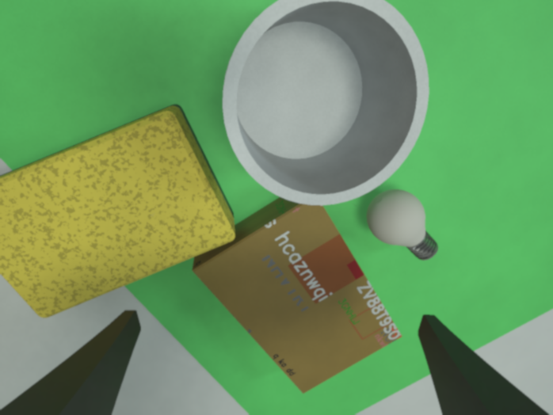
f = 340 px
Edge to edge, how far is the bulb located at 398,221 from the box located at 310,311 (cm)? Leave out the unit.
1.5

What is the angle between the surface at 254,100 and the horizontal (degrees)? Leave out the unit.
0

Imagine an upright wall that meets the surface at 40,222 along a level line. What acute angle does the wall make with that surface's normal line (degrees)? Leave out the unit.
0

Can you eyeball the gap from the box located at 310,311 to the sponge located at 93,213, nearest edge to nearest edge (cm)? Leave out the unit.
0.4

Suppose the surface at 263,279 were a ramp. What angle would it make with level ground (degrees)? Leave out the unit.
0

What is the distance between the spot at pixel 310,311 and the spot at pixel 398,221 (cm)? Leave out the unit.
6.8

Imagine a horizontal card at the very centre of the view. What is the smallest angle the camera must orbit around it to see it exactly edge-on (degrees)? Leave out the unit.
66

